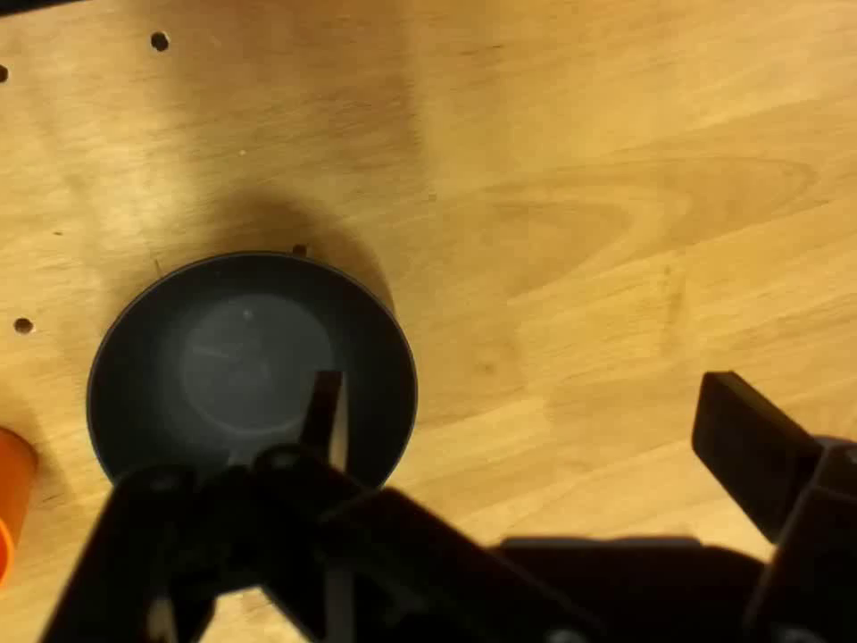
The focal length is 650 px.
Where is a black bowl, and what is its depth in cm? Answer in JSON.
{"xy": [251, 320], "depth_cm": 39.1}
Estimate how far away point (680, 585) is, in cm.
8.8
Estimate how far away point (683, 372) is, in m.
0.48
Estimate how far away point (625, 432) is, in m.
0.48
